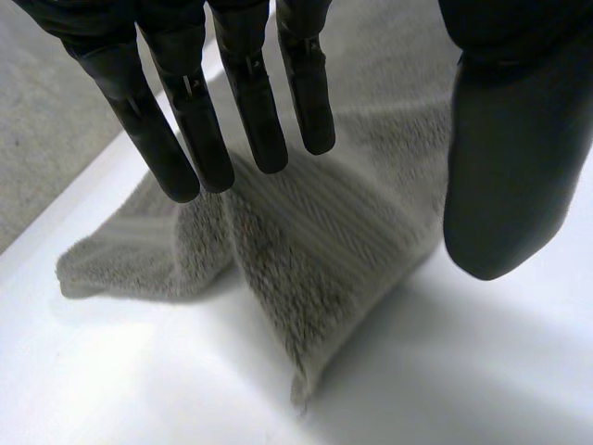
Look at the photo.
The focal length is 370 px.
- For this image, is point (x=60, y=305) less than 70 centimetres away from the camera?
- yes
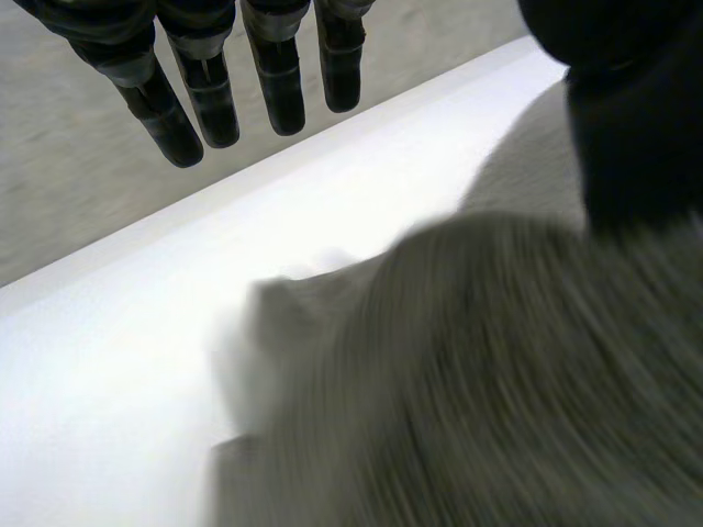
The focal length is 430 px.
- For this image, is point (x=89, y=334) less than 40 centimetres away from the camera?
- yes
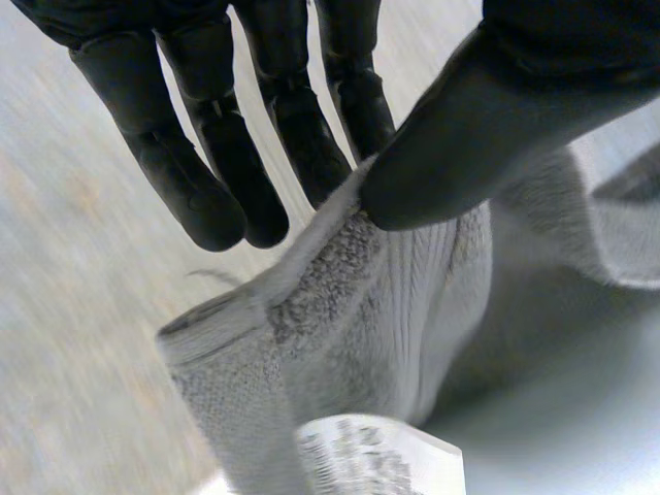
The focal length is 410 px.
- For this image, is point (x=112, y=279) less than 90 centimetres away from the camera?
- yes
